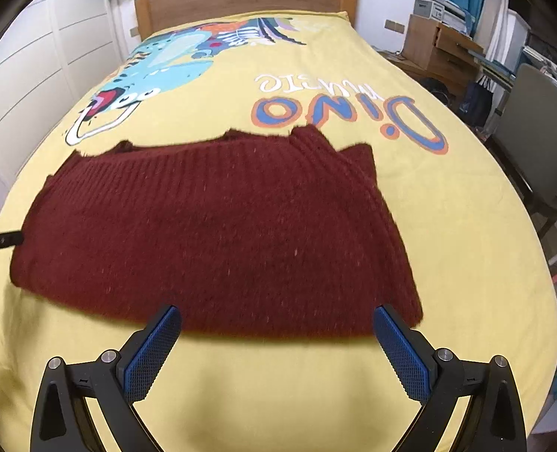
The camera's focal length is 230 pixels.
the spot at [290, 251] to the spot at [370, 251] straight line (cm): 6.6
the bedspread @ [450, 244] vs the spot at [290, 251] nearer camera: spot at [290, 251]
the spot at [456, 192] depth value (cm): 24.7
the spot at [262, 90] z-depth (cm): 39.2
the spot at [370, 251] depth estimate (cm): 17.7
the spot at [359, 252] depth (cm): 17.8
